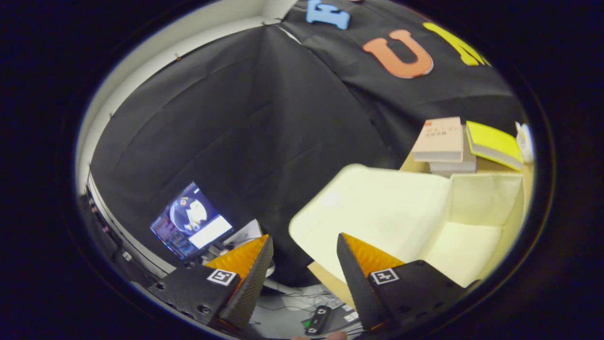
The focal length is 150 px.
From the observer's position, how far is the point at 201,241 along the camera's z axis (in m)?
0.512

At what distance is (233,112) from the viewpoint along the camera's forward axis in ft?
2.276

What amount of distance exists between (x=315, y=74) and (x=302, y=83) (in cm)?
11.5

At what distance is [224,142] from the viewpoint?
707 millimetres

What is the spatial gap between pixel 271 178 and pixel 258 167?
9.6 cm

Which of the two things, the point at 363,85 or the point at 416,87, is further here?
the point at 363,85

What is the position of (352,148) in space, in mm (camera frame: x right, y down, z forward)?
(287, -142, 850)

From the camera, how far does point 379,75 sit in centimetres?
56.8

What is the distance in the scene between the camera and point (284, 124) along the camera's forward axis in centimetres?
76.6

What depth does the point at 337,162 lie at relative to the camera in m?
0.853

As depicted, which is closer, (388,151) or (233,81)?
(233,81)

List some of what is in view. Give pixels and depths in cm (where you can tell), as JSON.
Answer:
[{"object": "lit screen", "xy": [191, 221], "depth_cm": 50.6}, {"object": "pale cream storage box", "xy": [475, 237]}, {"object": "yellow-covered book", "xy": [494, 144]}]

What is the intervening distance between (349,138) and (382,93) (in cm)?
35.7

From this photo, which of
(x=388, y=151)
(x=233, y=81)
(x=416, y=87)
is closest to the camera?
(x=416, y=87)

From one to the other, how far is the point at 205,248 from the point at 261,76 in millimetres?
1046

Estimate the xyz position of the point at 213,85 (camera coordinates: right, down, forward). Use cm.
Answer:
(-49.6, -54.6, 62.6)

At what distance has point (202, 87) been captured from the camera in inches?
23.92

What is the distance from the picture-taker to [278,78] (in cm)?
71.1
